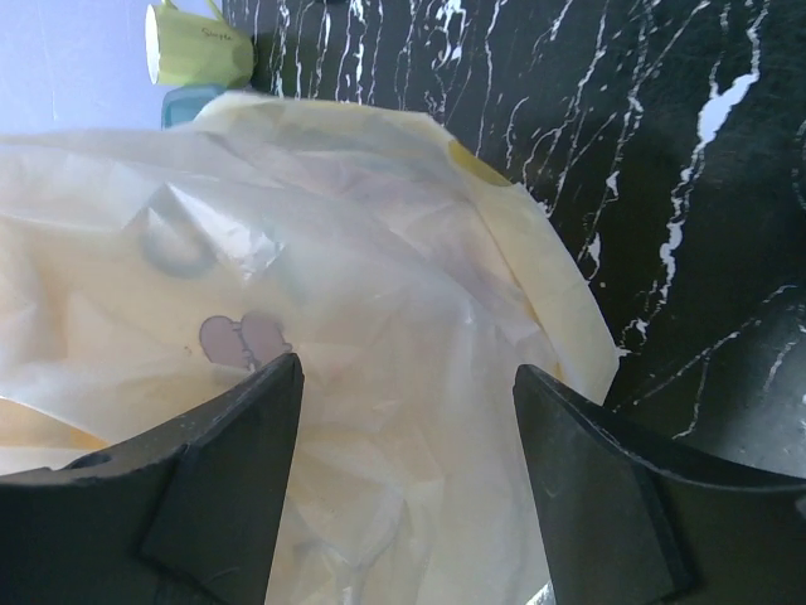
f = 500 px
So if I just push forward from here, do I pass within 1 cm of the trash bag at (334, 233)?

Nope

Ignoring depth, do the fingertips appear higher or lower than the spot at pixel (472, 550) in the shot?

In the shot, the fingertips appear higher than the spot at pixel (472, 550).

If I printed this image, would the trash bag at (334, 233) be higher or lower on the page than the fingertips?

The trash bag at (334, 233) is higher in the image.

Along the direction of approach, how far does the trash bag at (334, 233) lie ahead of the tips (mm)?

Around 55 mm forward.

